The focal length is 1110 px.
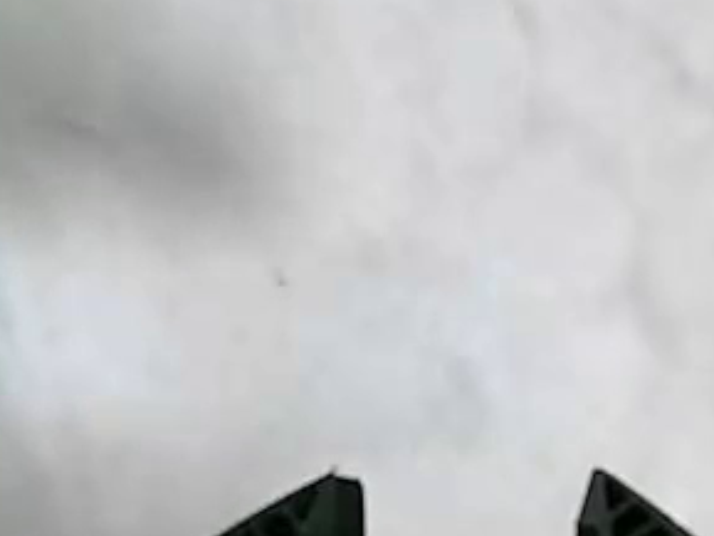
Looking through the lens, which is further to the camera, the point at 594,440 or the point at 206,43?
the point at 594,440

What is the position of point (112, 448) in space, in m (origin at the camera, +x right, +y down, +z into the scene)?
(-0.039, 0.029, 0.180)

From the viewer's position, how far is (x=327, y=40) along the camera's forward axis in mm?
148

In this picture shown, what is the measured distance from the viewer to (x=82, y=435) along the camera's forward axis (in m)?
0.179

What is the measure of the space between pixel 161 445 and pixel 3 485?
0.089ft

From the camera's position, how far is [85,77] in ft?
0.489

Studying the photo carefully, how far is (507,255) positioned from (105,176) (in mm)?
58

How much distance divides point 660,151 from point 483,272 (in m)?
0.031

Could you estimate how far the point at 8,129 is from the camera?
15.2 centimetres

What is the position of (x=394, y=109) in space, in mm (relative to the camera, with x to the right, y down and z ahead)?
(5, -21, 152)

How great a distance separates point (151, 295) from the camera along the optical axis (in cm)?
16.6

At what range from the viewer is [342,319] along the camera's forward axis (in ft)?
0.555

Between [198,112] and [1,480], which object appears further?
[1,480]

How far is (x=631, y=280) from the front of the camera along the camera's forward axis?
167mm

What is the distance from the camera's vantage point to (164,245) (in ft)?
0.530

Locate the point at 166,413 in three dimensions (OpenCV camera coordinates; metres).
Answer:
(-0.030, 0.023, 0.177)

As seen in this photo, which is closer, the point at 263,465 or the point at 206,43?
the point at 206,43

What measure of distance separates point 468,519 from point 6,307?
0.274 feet

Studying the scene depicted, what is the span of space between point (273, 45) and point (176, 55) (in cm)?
1.2

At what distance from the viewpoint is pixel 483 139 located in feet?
0.509

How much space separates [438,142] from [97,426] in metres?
0.071
